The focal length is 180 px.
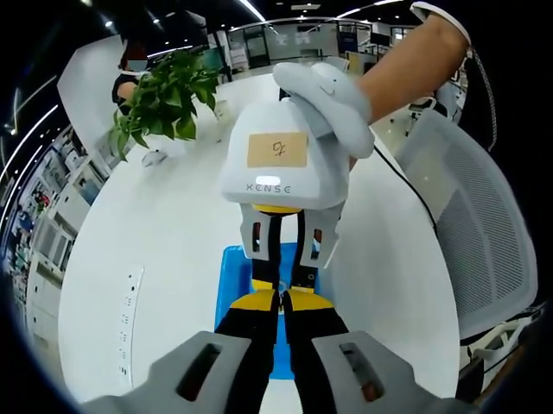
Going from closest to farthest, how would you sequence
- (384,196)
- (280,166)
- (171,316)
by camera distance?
1. (280,166)
2. (171,316)
3. (384,196)

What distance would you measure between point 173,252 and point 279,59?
614.5cm

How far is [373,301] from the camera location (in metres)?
0.21

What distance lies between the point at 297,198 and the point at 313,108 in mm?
41

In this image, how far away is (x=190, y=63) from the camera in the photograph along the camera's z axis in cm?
36.5

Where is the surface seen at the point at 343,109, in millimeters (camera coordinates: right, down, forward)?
(25, -40, 63)

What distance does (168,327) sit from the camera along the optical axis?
8.30 inches

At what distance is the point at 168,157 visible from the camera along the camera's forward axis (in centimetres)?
55.6

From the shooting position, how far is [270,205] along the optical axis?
8.6 centimetres

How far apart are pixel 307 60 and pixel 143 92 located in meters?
5.59

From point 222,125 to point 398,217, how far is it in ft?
2.13

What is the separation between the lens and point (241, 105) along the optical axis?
749 millimetres

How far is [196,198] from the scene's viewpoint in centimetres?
38.7

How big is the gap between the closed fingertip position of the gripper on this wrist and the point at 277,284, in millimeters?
49

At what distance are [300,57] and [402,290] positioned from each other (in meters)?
6.26

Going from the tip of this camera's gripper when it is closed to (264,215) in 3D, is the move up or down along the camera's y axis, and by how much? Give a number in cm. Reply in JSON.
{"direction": "up", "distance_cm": 5.2}

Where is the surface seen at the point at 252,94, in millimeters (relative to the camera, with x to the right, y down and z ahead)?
(-153, -621, 855)

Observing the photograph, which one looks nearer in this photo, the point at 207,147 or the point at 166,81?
the point at 166,81

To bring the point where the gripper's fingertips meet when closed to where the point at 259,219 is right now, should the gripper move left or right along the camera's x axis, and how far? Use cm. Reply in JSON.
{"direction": "left", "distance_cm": 2.1}

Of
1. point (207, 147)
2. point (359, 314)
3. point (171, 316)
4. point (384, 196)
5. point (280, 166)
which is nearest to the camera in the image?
point (280, 166)

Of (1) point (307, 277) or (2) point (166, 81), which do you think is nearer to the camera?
(1) point (307, 277)

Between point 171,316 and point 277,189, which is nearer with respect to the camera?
point 277,189

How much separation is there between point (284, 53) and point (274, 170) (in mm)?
6226

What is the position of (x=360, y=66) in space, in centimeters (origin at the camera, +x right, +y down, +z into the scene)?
(212.3, -374.1, 341.4)

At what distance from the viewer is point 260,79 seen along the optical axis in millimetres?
1138

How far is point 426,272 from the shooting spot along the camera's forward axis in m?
0.21

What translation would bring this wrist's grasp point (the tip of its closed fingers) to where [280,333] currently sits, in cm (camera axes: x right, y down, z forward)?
(-0.4, 10.6, 8.3)
